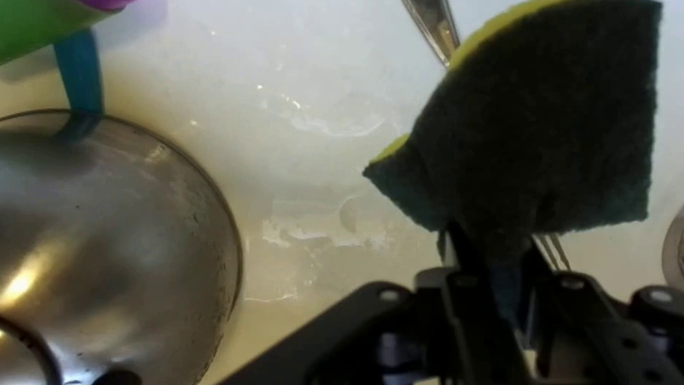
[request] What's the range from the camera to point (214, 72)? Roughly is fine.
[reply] 13 inches
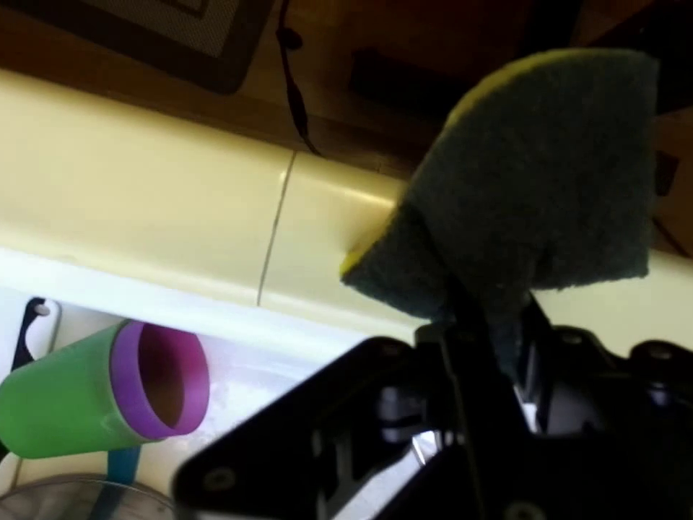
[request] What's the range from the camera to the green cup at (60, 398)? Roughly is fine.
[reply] 12 inches
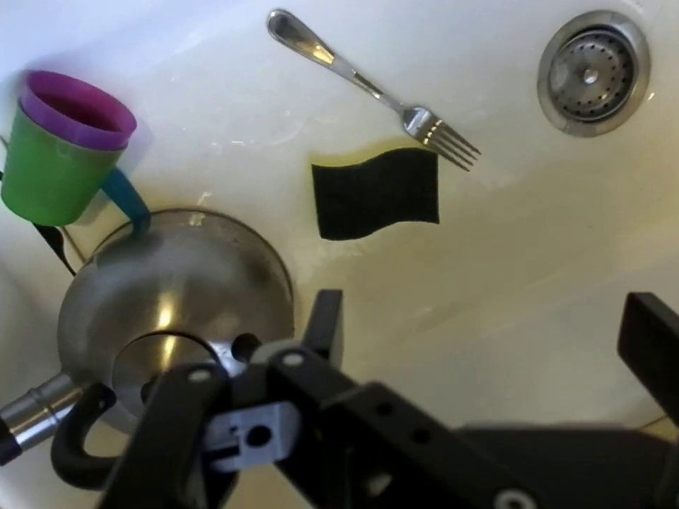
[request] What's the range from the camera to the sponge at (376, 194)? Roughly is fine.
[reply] 19 inches
